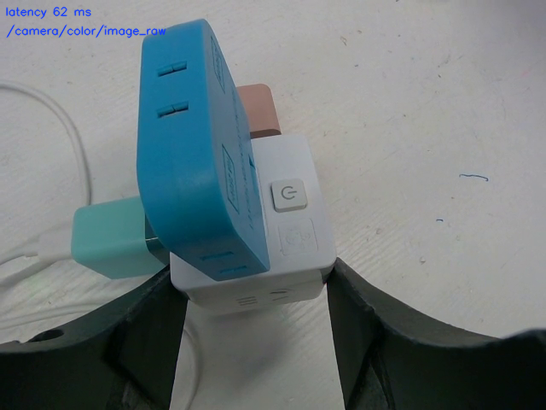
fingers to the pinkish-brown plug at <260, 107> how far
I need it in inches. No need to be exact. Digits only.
3

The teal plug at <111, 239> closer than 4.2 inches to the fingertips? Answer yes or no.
yes

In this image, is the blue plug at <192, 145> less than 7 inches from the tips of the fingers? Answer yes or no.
yes

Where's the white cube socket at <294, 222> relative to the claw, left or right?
right

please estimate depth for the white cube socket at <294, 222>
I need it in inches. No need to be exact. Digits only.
5

